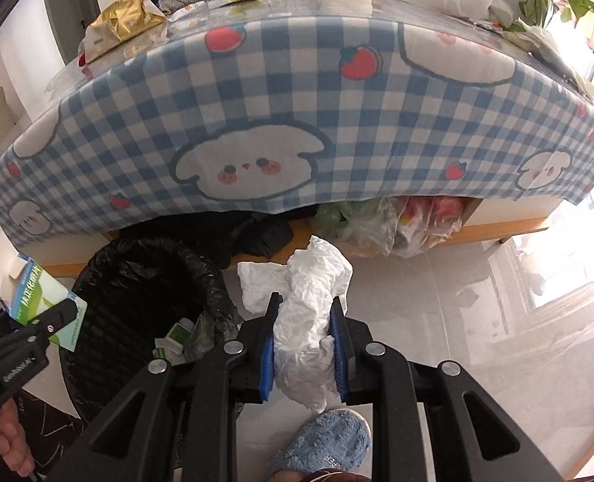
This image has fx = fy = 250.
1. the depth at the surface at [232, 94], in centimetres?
13.1 cm
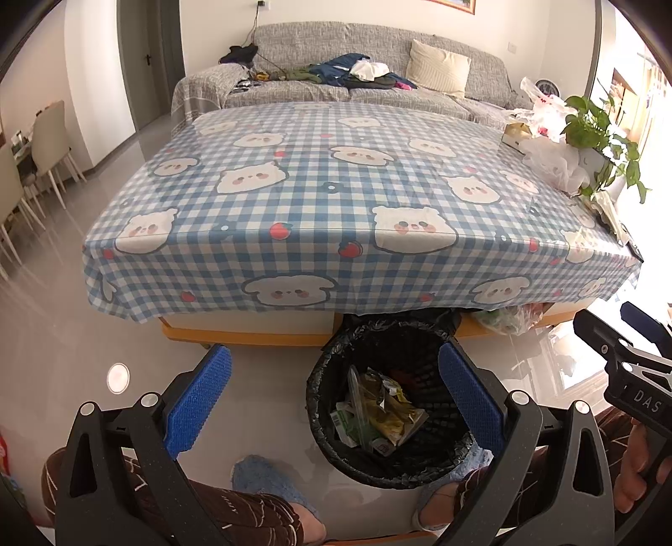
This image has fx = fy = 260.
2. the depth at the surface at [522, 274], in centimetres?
33.1 cm
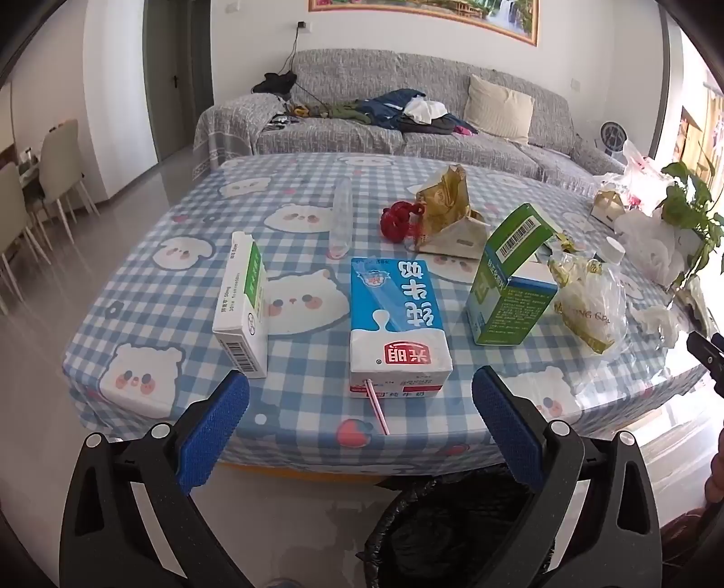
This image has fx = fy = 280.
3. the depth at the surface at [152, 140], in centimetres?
193.1 cm
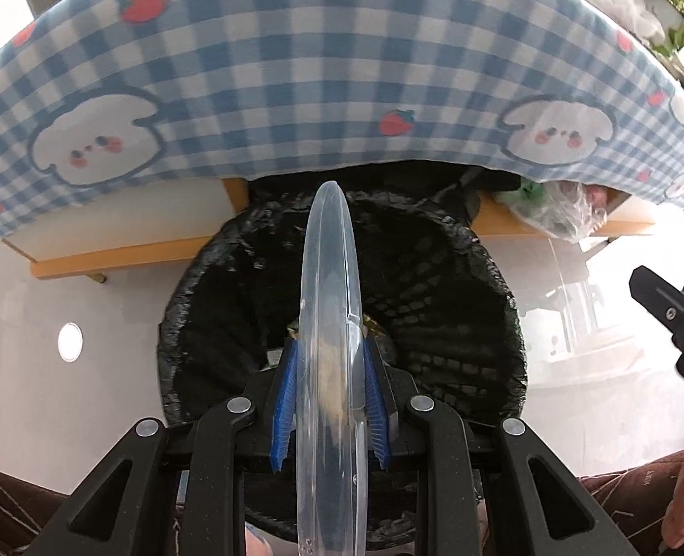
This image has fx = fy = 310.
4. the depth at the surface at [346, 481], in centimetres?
10.2 cm
